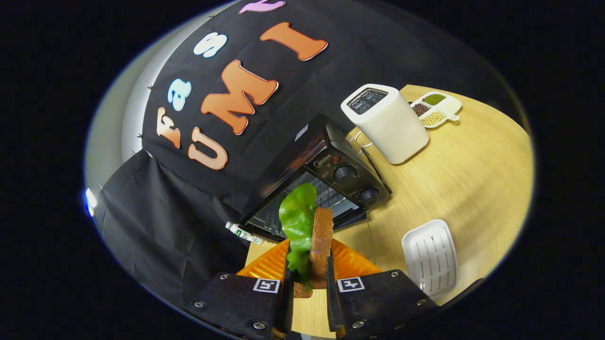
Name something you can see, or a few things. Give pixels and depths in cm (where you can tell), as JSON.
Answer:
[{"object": "toaster oven", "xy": [322, 183]}, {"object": "white ribbed tray", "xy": [430, 257]}, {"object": "white toaster", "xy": [385, 123], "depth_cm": 22.7}, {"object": "wooden tabletop", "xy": [463, 174]}, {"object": "food", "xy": [309, 236], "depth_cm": 11.7}]

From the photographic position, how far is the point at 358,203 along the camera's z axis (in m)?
0.27

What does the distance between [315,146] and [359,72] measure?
1.647 ft

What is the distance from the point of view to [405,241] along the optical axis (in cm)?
20.6

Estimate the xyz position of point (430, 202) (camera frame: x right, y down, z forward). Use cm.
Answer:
(22.1, 5.5, 20.9)

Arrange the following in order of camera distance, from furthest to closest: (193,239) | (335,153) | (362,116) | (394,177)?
(193,239)
(394,177)
(362,116)
(335,153)

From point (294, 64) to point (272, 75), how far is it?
101 mm

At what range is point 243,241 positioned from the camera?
3.159 feet

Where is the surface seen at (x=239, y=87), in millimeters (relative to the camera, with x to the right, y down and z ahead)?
(-288, -432, 505)

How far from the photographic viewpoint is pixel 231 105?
56.1 centimetres

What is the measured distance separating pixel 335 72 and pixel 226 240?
1240 mm

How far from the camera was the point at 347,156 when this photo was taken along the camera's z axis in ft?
0.67

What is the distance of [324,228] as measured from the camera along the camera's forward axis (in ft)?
0.39

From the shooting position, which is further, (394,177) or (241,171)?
(241,171)

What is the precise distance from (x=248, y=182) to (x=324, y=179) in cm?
74.8

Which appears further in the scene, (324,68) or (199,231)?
(199,231)

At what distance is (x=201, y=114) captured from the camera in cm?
58.6

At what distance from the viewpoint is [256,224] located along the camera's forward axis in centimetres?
35.6
